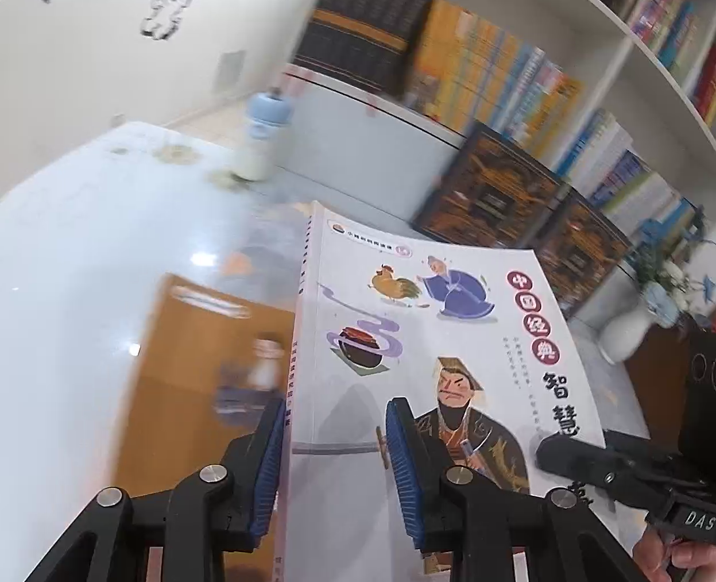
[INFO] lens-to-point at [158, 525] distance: 5.5 cm
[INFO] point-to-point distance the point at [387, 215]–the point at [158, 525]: 61.7 cm
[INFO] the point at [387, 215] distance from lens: 63.3 cm
